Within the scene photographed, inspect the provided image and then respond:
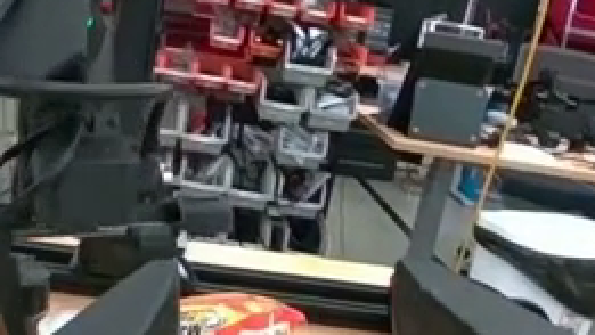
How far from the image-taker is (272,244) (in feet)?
8.140

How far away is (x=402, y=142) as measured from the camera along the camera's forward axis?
2.319 meters

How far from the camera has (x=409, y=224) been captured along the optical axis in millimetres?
4036

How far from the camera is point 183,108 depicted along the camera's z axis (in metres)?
2.311

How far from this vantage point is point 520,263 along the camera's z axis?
86.11 inches

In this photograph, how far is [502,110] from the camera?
276.7cm

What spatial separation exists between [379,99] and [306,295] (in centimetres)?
188.5

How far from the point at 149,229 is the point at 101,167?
0.245 feet

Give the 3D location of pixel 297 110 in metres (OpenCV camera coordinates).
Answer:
(-0.008, -0.178, 2.300)

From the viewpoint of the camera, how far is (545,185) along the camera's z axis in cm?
291.1

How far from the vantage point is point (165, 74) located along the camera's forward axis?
226.5 cm

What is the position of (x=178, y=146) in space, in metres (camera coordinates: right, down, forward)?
(-0.380, -0.065, 2.294)

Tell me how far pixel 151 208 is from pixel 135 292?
337 mm

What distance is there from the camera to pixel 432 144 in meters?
2.334

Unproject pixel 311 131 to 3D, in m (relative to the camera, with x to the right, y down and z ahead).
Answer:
(0.034, -0.117, 2.356)
